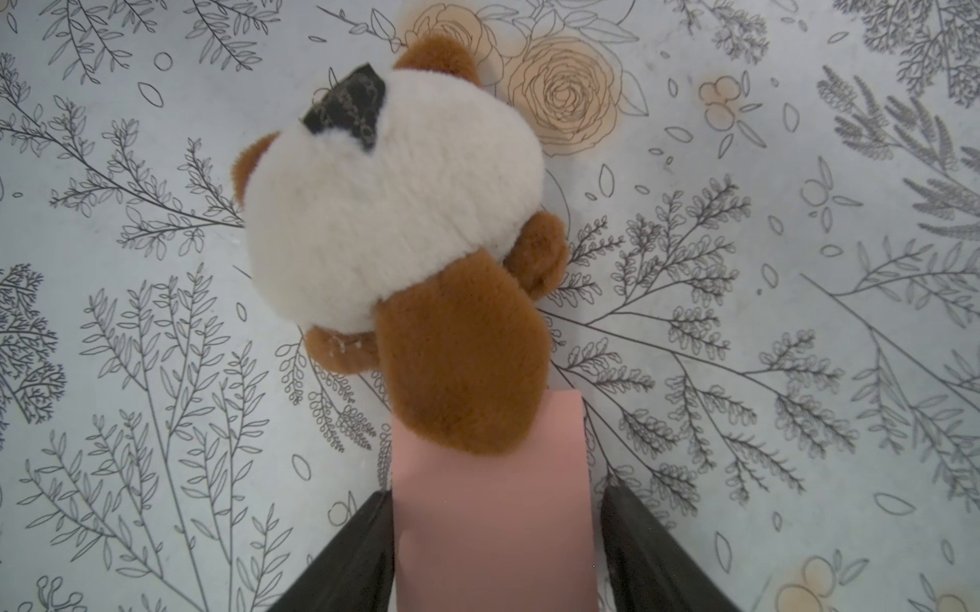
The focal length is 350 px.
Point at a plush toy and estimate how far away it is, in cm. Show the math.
Location: (393, 222)
Edges: (314, 103), (541, 400)
Span in pixels = sqrt((541 - 314)**2 + (400 - 103)**2) = 374 px
Actual span ~ 8.0 cm
Depth = focal length * actual span / span in pixels = 350 * 8.0 / 374 = 7.5 cm
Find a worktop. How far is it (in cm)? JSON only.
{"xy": [159, 370], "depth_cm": 10.3}
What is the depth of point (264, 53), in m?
0.113
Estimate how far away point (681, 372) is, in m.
0.101
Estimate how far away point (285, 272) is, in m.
0.075
